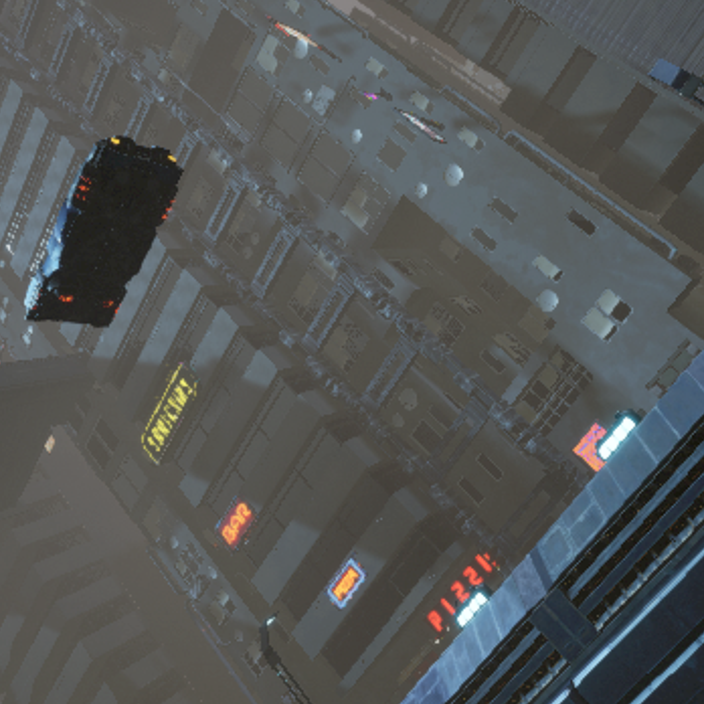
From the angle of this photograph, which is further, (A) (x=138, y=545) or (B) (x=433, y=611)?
(A) (x=138, y=545)

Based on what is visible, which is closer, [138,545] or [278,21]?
[278,21]

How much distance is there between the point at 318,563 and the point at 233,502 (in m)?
5.10

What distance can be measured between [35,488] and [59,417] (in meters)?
13.4

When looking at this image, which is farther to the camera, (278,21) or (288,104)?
(288,104)

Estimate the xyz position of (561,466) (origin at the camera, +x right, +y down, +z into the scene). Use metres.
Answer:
(8.01, 4.26, 24.15)

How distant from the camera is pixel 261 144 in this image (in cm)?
3312

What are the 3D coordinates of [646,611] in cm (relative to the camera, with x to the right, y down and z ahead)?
(545, 474, 1175)

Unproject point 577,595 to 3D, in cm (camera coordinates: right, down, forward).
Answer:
(466, 492, 1324)

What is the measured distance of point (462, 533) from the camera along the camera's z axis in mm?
26253

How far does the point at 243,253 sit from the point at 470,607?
75.3ft

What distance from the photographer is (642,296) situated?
22567 millimetres

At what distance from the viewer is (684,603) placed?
11.3 meters

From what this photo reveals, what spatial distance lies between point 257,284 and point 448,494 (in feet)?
43.1

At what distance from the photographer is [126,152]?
13304 millimetres

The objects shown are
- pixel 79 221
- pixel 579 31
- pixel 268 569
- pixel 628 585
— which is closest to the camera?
pixel 628 585

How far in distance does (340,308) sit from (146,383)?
12.3 metres

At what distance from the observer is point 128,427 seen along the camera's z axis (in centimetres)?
4058

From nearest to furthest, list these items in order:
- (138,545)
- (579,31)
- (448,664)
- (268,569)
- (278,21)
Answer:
(448,664)
(579,31)
(278,21)
(268,569)
(138,545)

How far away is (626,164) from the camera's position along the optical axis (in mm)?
23592

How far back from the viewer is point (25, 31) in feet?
135

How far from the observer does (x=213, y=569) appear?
36.2m

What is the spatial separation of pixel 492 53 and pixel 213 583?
29542mm
